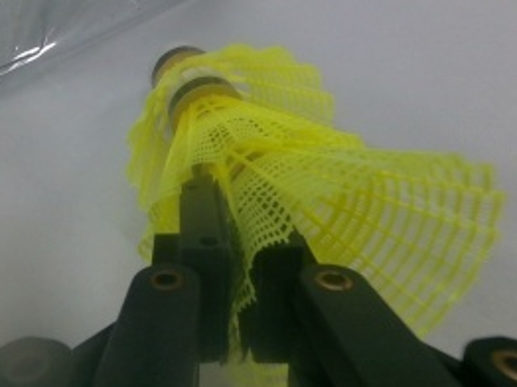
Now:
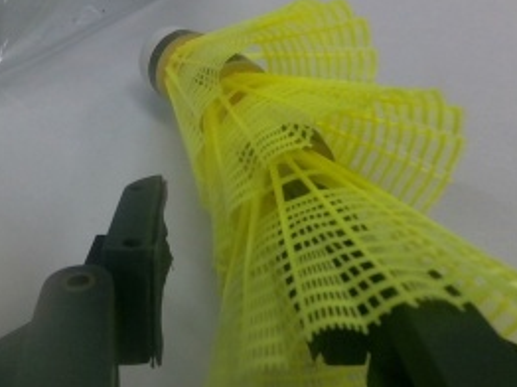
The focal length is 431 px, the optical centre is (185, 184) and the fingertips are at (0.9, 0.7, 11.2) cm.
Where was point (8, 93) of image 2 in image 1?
[51, 78]
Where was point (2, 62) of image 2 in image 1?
[48, 51]
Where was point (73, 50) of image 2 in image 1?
[108, 42]
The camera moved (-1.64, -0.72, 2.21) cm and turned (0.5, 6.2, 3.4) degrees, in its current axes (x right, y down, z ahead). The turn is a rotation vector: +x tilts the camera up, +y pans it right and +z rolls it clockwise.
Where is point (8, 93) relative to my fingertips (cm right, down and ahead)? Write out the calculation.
Match in image 1: (51, 78)
Lens distortion: small
Corrected for the turn = (51, 78) rotated by (-0.5, -6.2, -3.4) degrees = (-8, 88)
Parallax in x = -8 − 8 = -16 px
Pixels from centre = -8 − 185 = -193 px
Depth = (focal length × move right − pixels from centre × move ahead) / parallax = (431 × (-1.64) − (-193) × 2.21) / (-16) = (-706.84 − (-426.53)) / (-16) = -280.31 / (-16) = 17.5 cm
Right of the camera = (x − centre x) × depth / focal length = (8 − 185) × 17.5 / 431 = -7.2 cm
Down from the camera = (y − centre y) × depth / focal length = (93 − 184) × 17.5 / 431 = -3.7 cm
From the fingertips = (right, down, depth) − fingertips = (-7.2, -3.7, 17.5) − (0.9, 0.7, 11.2) = (-8.1, -4.4, 6.3) cm
If I closed now, would that point be between the fingertips? no
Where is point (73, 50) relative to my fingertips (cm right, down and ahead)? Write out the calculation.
Match in image 1: (108, 42)
Lens distortion: small
Corrected for the turn = (108, 42) rotated by (-0.5, -6.2, -3.4) degrees = (51, 49)
Parallax in x = 51 − 73 = -22 px
Pixels from centre = 51 − 185 = -134 px
Depth = (focal length × move right − pixels from centre × move ahead) / parallax = (431 × (-1.64) − (-134) × 2.21) / (-22) = (-706.84 − (-296.14)) / (-22) = -410.7 / (-22) = 18.7 cm
Right of the camera = (x − centre x) × depth / focal length = (73 − 185) × 18.7 / 431 = -4.9 cm
Down from the camera = (y − centre y) × depth / focal length = (50 − 184) × 18.7 / 431 = -5.8 cm
From the fingertips = (right, down, depth) − fingertips = (-4.9, -5.8, 18.7) − (0.9, 0.7, 11.2) = (-5.8, -6.5, 7.5) cm
If I closed now, would that point be between the fingertips? no
